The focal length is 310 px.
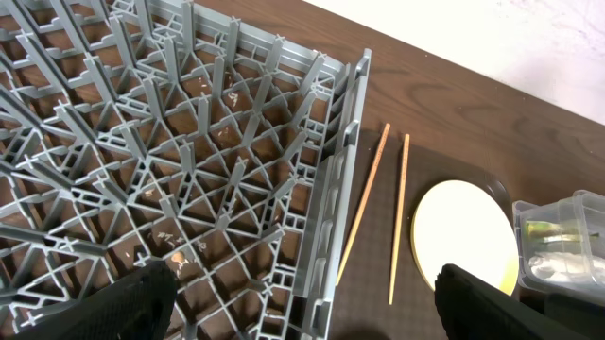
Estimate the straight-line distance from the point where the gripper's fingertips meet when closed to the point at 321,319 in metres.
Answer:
0.203

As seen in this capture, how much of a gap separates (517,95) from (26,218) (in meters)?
0.786

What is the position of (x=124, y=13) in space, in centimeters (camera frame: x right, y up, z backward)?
(-22.5, 19.5, -37.8)

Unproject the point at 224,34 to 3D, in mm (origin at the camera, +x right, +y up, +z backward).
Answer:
(-109, 184, -414)

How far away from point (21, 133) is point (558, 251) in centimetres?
68.0

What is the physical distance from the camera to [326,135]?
422 mm

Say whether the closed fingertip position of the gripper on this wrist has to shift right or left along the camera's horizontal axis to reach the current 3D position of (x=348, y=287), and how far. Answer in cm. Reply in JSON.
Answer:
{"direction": "right", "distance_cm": 5.4}

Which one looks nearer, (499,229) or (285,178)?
(285,178)

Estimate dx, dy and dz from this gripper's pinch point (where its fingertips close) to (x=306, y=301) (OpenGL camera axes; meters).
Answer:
(0.003, -0.101, -0.219)

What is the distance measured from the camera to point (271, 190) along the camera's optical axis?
0.372 m

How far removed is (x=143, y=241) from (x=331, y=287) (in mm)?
197

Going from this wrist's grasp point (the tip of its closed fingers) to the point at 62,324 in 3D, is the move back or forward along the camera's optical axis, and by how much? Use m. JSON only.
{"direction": "back", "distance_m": 0.038}

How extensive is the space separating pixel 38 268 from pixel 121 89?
20.5 cm

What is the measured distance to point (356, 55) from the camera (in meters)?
0.507

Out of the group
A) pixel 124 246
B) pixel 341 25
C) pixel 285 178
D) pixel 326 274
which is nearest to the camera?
pixel 326 274

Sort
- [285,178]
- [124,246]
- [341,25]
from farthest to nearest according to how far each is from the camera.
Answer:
[341,25]
[285,178]
[124,246]

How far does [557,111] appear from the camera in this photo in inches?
24.97

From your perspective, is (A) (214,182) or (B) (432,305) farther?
(B) (432,305)

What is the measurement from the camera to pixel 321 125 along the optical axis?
1.382 ft

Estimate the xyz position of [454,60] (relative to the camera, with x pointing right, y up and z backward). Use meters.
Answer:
(0.280, 0.206, -0.574)

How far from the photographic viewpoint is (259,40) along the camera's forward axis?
0.420 m

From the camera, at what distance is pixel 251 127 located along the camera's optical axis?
33.3cm

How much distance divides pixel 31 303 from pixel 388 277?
37.9 centimetres

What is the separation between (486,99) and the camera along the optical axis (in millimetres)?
576

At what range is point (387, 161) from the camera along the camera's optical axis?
1.488 ft

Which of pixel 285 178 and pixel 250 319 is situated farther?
pixel 285 178

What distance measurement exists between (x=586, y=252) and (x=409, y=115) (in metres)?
0.296
